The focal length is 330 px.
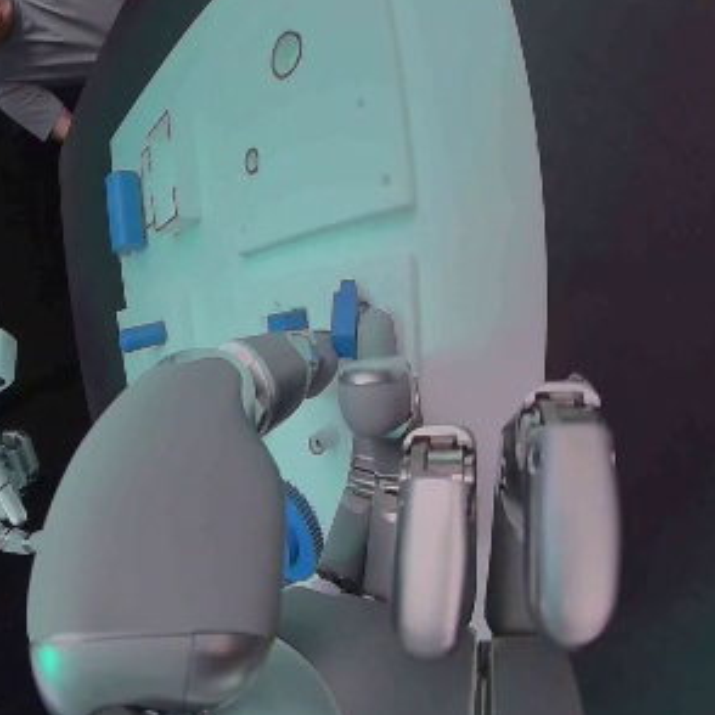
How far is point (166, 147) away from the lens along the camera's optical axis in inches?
7.58

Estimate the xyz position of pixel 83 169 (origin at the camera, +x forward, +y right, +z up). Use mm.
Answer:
(364, -404, 250)

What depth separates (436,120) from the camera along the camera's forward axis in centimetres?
12.6

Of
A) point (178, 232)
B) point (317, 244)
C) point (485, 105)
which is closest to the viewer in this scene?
point (485, 105)

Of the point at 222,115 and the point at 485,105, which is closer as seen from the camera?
the point at 485,105

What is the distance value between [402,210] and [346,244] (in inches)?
1.22

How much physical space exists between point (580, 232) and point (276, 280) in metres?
0.14

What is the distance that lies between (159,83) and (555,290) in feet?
1.05

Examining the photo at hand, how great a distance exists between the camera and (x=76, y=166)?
384 millimetres

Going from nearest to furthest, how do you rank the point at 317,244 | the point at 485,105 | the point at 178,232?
the point at 485,105 < the point at 317,244 < the point at 178,232

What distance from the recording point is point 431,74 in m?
0.12

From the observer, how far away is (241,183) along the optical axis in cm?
17.6

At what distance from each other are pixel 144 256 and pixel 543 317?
1.022 feet

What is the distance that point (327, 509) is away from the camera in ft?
0.60

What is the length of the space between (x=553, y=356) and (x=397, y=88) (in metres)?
0.11

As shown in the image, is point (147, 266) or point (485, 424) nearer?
point (485, 424)

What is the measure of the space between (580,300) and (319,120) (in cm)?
12.9

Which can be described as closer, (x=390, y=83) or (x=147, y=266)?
(x=390, y=83)

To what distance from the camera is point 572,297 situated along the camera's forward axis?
0.11 m

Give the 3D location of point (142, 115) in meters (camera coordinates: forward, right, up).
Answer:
(0.242, -0.195, 0.194)

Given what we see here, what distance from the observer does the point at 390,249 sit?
0.472 ft

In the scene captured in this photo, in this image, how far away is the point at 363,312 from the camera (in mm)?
140

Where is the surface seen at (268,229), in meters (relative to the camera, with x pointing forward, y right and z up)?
(0.170, -0.046, 0.056)
